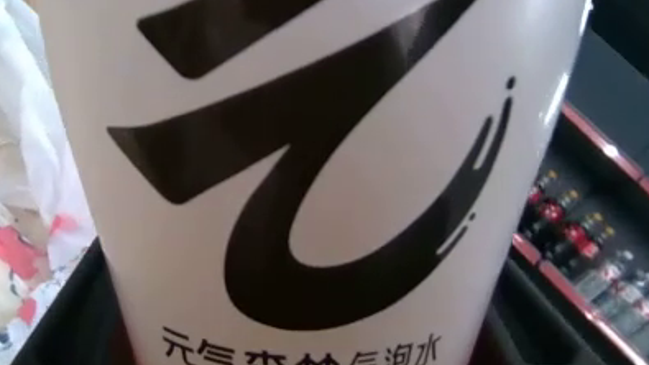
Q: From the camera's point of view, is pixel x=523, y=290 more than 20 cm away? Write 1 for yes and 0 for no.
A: 0
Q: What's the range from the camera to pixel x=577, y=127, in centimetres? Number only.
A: 199.2
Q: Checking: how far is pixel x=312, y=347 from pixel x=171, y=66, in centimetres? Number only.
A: 3.8
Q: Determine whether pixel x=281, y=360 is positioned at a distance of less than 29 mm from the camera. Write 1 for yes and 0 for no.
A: 0
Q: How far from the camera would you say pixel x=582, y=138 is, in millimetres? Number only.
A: 1999
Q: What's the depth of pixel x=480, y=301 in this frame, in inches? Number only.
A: 3.1
